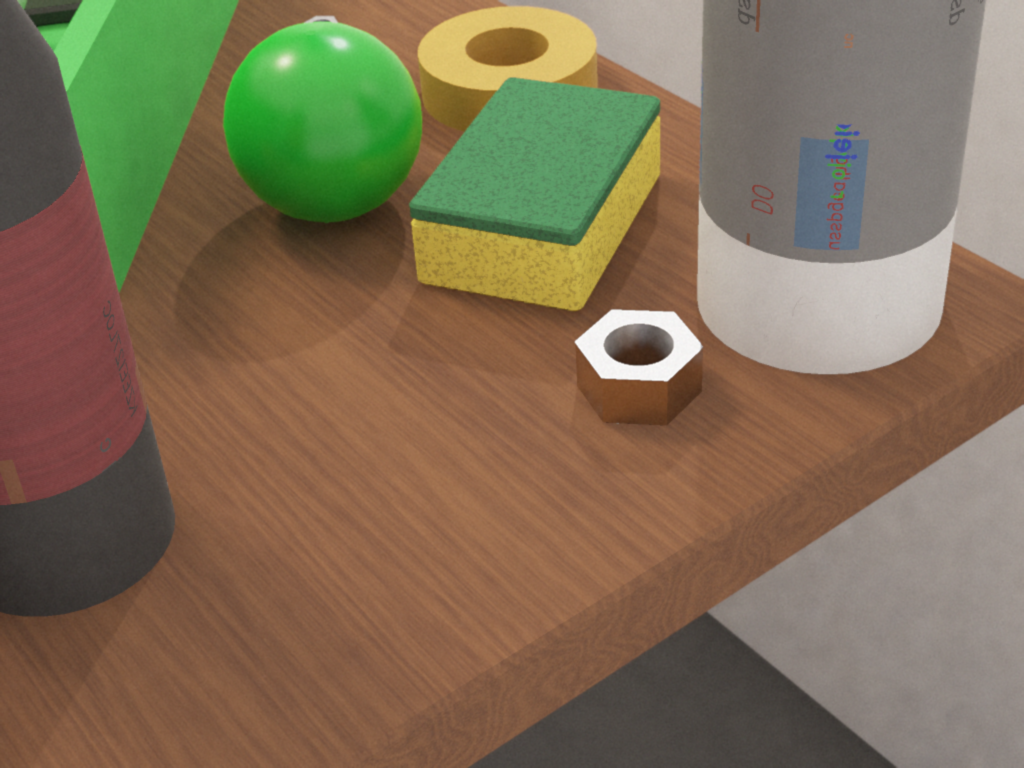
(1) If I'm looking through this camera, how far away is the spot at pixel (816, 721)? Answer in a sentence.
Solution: The spot at pixel (816, 721) lies at roughly 1400 millimeters from the camera.
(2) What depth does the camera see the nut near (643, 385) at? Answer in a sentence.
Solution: From where the picture was taken, the nut near (643, 385) is about 455 millimeters away.
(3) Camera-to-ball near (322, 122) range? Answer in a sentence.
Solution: In this image, the depth of the ball near (322, 122) is roughly 511 millimeters.
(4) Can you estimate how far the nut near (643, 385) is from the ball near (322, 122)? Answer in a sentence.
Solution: As the crow flies, the ball near (322, 122) to the nut near (643, 385) is 140 millimeters.
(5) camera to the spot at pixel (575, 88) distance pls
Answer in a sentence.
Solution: From where the picture was taken, the spot at pixel (575, 88) is about 556 millimeters away.
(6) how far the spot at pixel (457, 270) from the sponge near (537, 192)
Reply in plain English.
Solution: Straight-line distance, the spot at pixel (457, 270) to the sponge near (537, 192): 36 millimeters.
